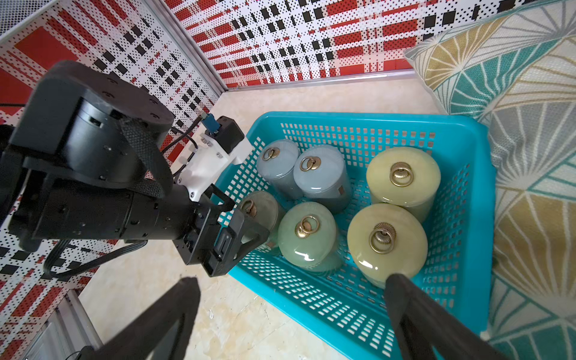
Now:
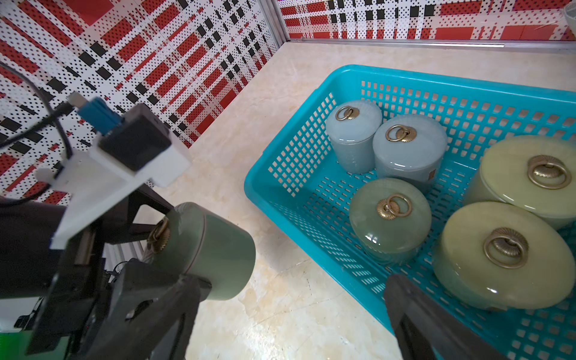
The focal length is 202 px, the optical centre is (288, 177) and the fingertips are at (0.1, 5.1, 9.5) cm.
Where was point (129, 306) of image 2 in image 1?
out of view
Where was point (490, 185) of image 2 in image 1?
[373, 191]
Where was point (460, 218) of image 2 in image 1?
[355, 223]
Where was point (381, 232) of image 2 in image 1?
[304, 250]
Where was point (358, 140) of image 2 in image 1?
[284, 173]
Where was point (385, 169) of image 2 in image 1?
[304, 194]
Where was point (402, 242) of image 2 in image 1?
[321, 253]
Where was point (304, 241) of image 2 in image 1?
[250, 280]
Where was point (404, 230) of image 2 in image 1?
[319, 243]
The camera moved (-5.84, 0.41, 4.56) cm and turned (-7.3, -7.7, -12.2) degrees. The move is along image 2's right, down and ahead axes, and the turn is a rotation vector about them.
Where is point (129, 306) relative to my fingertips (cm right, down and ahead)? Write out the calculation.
Same point in image 1: out of view, so can't triangulate
Depth ≈ 13.2 cm
Right of the camera ≈ -10.4 cm
Down from the camera ≈ 7.9 cm
From the fingertips = (right, down, depth) − fingertips = (-10.4, 7.9, 13.2) − (0.1, 5.1, 9.5) = (-10.5, 2.8, 3.7) cm
Would closing now pinch that exact spot? no
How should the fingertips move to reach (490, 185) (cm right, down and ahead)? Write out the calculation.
Same point in image 1: (373, 191)
Lens distortion: small
Corrected for the turn = (373, 191) rotated by (7.3, 7.7, 12.2) degrees = (404, 187)
Shift in x = 404 − 490 = -86 px
Pixels from centre = 404 − 288 = 116 px
Depth = (focal length × move right − pixels from centre × move ahead) ÷ shift = (202 × (-5.84) − 116 × 4.56) ÷ (-86) = (-1179.68 − 528.96) ÷ (-86) = -1708.64 ÷ (-86) = 19.9 cm
Right of the camera = (x − centre x) × depth ÷ focal length = (490 − 288) × 19.9 ÷ 202 = 19.9 cm
Down from the camera = (y − centre y) × depth ÷ focal length = (185 − 177) × 19.9 ÷ 202 = 0.8 cm
From the fingertips = (right, down, depth) − fingertips = (19.9, 0.8, 19.9) − (0.1, 5.1, 9.5) = (19.8, -4.3, 10.4) cm
Would closing now pinch that exact spot? no
